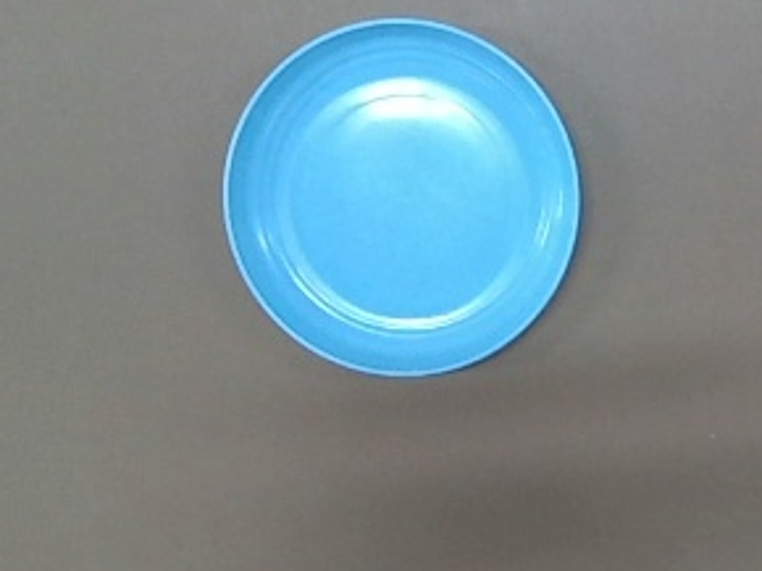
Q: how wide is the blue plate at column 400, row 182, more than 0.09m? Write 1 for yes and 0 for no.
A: 1
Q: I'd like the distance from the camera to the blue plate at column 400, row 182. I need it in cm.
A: Approx. 57.9cm
